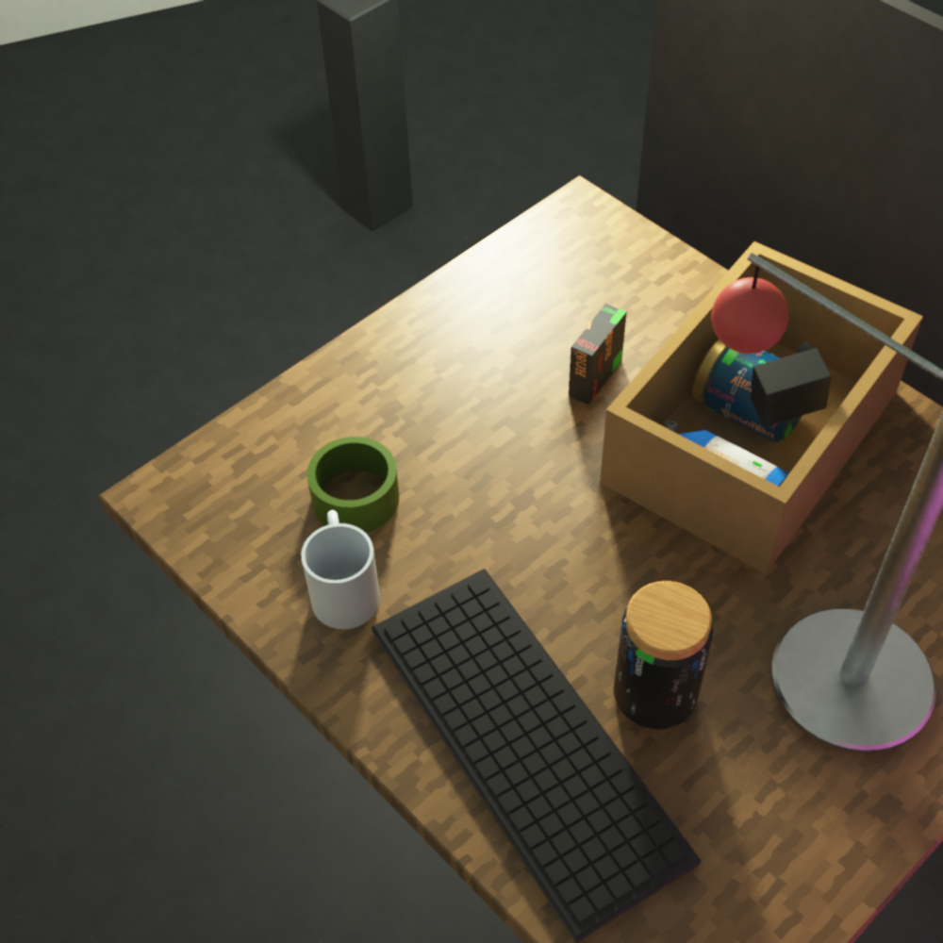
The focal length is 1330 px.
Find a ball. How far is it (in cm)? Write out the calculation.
Position in the image: (750, 316)
Edges: (750, 277), (750, 353)
Span in pixels = 353 - 277 = 76 px
True span ≈ 5.6 cm
Distance from the camera = focal length × true span / span in pixels = 1330 × 5.6 / 76 = 98.0 cm
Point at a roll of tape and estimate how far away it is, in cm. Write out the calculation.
Position in the image: (352, 460)
Edges: (309, 490), (397, 480)
Span in pixels = √((397 - 309)² + (490 - 480)²) = 89 px
True span ≈ 9.1 cm
Distance from the camera = focal length × true span / span in pixels = 1330 × 9.1 / 89 = 136.0 cm
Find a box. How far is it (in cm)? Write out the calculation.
Position in the image: (597, 354)
Edges: (568, 391), (626, 313)
Span in pixels = √((626 - 568)² + (391 - 313)²) = 97 px
True span ≈ 10.7 cm
Distance from the camera = focal length × true span / span in pixels = 1330 × 10.7 / 97 = 146.7 cm
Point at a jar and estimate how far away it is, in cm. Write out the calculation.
Position in the image: (662, 654)
Edges: (618, 646), (705, 664)
Span in pixels = √((705 - 618)² + (664 - 646)²) = 89 px
True span ≈ 7.7 cm
Distance from the camera = focal length × true span / span in pixels = 1330 × 7.7 / 89 = 115.1 cm
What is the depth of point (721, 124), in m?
1.683
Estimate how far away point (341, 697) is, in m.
1.270
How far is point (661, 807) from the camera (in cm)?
118.2
